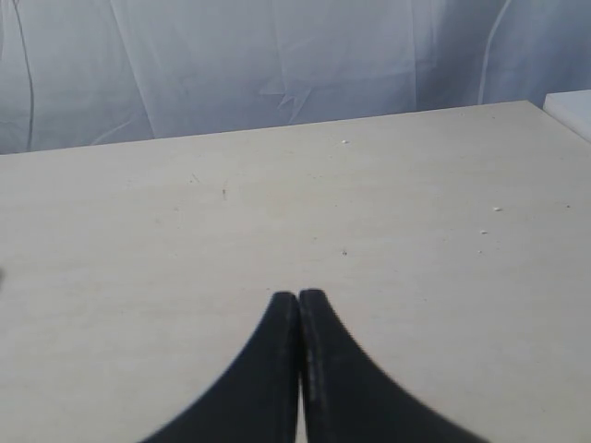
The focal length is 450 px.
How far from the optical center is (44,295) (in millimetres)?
416

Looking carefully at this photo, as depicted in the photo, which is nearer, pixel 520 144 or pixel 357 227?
pixel 357 227

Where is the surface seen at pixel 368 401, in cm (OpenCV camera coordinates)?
(1.1, 3.0, 6.9)

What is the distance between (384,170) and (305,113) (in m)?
0.292

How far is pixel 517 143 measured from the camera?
0.567 m

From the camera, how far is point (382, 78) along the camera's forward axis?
2.497 ft

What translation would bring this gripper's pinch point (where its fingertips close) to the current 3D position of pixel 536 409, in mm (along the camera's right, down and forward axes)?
(146, 92, 160)

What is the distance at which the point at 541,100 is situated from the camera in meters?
0.782

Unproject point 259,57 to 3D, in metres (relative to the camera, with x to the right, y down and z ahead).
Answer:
(-0.057, -0.234, 0.738)

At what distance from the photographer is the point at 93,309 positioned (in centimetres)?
39.4

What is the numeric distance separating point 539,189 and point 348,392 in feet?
1.562

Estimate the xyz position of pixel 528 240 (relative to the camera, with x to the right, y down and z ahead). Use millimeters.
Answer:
(210, 34, 412)

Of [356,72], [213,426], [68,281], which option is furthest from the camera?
[356,72]

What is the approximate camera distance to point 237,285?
40.0 cm

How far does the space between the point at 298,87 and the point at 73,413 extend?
590 mm

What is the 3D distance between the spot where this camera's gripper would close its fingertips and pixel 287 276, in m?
0.286

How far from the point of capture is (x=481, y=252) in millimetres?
404

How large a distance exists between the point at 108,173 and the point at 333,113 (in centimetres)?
38.6

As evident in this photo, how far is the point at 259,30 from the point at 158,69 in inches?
7.05

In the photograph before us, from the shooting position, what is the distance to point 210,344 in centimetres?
34.8

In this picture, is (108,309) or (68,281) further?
(68,281)

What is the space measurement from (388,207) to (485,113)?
28.1 cm

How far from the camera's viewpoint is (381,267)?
1.317 feet

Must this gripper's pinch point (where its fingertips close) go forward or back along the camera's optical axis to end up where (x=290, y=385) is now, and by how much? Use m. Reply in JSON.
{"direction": "back", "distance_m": 0.040}

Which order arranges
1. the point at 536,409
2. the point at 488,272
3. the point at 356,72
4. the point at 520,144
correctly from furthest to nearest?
1. the point at 356,72
2. the point at 520,144
3. the point at 488,272
4. the point at 536,409

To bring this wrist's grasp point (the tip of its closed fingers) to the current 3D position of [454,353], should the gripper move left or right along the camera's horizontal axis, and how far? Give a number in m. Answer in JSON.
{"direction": "right", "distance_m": 0.110}

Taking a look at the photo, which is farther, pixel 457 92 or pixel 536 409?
pixel 457 92
